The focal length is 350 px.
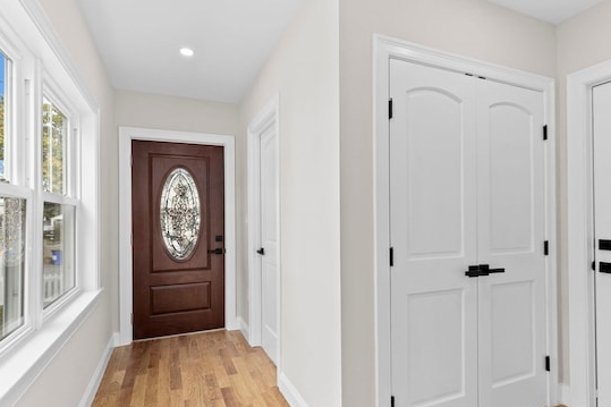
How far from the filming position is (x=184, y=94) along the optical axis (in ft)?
11.9

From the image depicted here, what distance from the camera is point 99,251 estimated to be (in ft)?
8.91

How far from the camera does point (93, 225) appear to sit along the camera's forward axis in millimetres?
2629

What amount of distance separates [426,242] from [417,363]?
0.64 m

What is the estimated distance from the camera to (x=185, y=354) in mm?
3146

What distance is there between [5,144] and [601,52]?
3168 millimetres

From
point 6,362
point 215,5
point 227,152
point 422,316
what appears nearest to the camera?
point 6,362

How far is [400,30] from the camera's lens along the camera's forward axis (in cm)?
184

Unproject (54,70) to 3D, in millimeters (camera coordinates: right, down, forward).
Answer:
(-1308, -689, 1876)

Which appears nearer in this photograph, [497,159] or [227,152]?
[497,159]

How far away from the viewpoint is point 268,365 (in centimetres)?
289

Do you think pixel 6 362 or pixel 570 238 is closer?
pixel 6 362

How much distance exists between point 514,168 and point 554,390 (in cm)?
146

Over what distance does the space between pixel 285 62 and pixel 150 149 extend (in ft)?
6.30

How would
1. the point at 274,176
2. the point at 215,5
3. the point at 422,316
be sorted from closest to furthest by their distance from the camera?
the point at 422,316
the point at 215,5
the point at 274,176

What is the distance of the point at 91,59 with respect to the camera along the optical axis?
2459 mm

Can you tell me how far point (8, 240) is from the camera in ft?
4.79

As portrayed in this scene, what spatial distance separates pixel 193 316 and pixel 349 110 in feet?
9.75

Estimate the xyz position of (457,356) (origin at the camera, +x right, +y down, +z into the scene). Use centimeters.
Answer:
(84, 85, 191)

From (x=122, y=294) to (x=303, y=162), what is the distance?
2.44 m

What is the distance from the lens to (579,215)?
86.8 inches

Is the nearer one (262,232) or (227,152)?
(262,232)

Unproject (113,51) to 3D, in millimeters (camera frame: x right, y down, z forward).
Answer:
(-1461, -1153, 2747)
